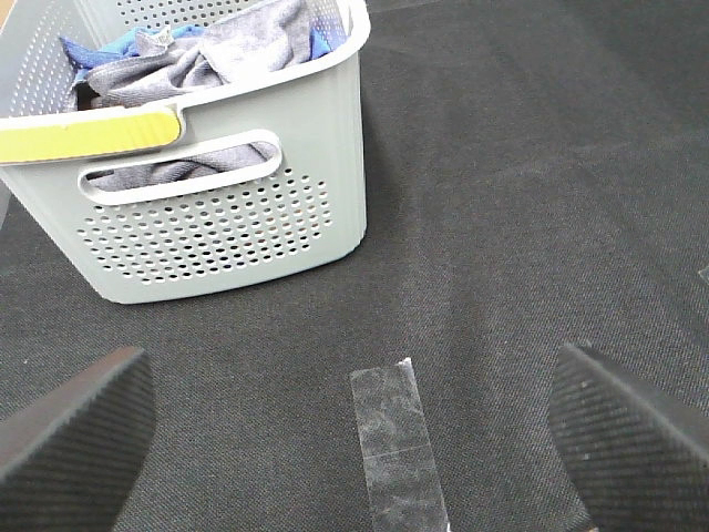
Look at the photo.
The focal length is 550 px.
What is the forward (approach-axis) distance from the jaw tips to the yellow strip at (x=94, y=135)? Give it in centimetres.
19.7 centimetres
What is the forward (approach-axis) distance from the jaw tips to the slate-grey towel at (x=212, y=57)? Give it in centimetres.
40.6 centimetres
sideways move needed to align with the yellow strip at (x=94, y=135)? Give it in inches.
left by 5.3 inches
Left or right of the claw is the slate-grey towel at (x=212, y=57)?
left
